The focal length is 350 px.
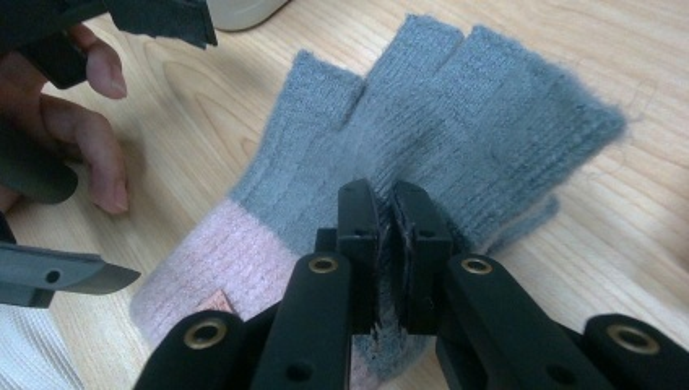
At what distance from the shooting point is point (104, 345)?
0.160 m

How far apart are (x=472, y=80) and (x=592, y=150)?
0.035m

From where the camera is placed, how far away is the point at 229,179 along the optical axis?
0.185 metres

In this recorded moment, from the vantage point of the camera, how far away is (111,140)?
184 mm

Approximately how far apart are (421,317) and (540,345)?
29mm

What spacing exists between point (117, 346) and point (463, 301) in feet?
0.542

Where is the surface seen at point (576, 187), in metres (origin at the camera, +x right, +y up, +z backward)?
(0.103, 0.003, -0.156)

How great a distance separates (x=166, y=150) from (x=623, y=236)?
227 mm

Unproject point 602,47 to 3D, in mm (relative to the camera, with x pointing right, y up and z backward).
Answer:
(135, 77, -183)

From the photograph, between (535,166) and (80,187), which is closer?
(535,166)

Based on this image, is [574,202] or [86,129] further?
[86,129]

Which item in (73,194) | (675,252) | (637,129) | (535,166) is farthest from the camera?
(73,194)

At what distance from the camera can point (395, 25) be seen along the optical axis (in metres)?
0.210

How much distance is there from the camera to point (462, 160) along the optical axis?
9.6cm

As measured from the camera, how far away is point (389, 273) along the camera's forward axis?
0.092 m

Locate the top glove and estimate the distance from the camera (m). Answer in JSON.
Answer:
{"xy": [455, 104], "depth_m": 0.100}

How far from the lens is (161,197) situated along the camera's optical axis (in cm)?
18.7

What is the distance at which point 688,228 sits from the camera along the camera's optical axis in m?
0.143
